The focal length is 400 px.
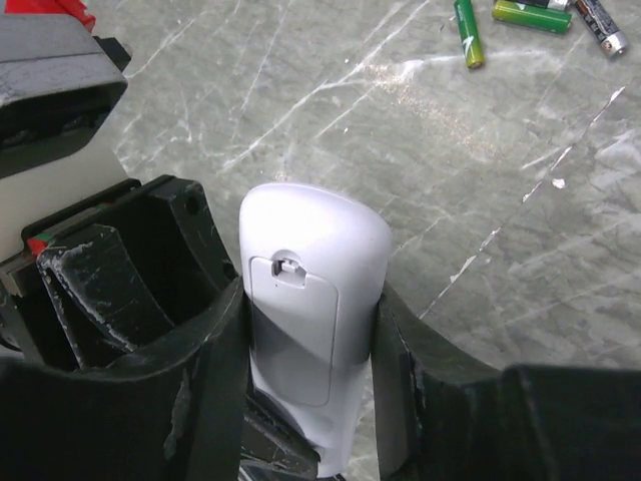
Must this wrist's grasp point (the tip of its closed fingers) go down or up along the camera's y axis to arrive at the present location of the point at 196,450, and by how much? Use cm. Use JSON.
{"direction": "down", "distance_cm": 2.5}

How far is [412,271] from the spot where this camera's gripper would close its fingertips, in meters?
0.137

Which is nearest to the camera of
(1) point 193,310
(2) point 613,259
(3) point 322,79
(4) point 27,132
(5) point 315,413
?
(4) point 27,132

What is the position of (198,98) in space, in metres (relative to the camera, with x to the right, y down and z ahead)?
(-0.112, -0.121, 0.340)

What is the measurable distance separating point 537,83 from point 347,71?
4.97 inches

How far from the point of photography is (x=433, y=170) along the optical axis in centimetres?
26.3

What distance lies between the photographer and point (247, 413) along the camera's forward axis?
0.143 metres

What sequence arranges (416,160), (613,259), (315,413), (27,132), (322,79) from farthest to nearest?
(322,79) > (416,160) > (613,259) > (315,413) > (27,132)

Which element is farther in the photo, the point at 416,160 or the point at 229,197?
the point at 229,197

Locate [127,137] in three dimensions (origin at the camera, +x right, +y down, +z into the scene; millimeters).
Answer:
(-192, -97, 376)

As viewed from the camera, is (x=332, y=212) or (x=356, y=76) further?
(x=356, y=76)

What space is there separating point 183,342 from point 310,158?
229 millimetres

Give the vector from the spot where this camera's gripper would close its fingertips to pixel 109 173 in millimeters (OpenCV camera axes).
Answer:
(-79, -43, 2)

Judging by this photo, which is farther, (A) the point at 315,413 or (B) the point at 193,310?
(B) the point at 193,310

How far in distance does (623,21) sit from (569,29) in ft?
0.085

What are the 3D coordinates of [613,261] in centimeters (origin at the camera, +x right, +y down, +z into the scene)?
(16.4, 1.3, 22.4)

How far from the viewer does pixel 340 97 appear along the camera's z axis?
288mm

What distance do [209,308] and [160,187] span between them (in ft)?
0.227

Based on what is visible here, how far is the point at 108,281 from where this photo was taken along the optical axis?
0.124m

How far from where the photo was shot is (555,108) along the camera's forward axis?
0.767 ft

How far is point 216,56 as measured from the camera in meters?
0.331

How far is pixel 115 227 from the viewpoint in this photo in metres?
0.128

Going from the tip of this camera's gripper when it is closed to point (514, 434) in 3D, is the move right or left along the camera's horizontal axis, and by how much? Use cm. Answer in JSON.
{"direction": "right", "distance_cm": 2.4}

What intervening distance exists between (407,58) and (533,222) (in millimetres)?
137

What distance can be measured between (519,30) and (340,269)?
8.78 inches

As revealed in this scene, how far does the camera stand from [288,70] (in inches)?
11.97

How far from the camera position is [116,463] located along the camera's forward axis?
0.057 m
